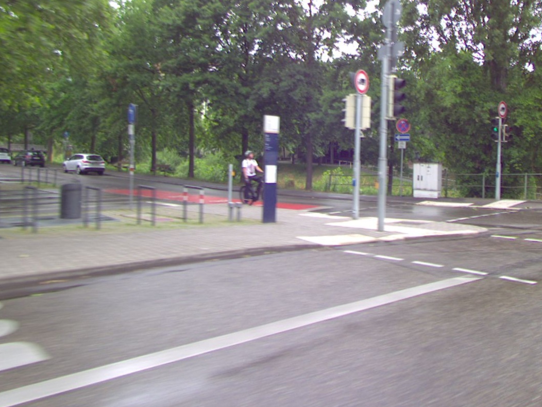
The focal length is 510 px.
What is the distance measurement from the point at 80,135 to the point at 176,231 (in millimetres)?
40684

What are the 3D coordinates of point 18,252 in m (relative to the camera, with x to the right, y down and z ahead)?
(-3.67, 0.67, 7.81)

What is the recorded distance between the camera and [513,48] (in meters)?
18.6

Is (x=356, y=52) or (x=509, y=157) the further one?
(x=356, y=52)

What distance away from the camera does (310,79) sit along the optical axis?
83.8 feet

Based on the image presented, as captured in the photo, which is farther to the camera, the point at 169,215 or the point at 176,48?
the point at 176,48

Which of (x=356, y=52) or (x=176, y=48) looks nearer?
(x=356, y=52)

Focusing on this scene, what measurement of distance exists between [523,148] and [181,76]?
55.6ft

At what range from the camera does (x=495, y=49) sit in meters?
16.8

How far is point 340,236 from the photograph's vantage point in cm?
993

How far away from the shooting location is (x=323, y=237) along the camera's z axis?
9751 millimetres

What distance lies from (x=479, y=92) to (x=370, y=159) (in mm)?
5753

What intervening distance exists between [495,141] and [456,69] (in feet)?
10.4

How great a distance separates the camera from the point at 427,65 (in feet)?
72.6

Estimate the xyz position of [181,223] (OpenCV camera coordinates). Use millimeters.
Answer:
(-2121, 432, 12424)

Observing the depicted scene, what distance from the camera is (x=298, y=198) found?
21130mm

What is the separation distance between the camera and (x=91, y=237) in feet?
31.2

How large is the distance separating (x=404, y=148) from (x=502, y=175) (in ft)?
16.2

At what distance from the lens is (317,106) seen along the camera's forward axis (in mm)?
25432

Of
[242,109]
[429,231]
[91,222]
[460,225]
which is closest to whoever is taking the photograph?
[429,231]

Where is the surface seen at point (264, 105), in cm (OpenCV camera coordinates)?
(-36, -496, 2679)

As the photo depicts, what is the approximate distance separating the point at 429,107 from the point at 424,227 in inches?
415

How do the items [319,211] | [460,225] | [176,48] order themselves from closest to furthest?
[460,225]
[319,211]
[176,48]
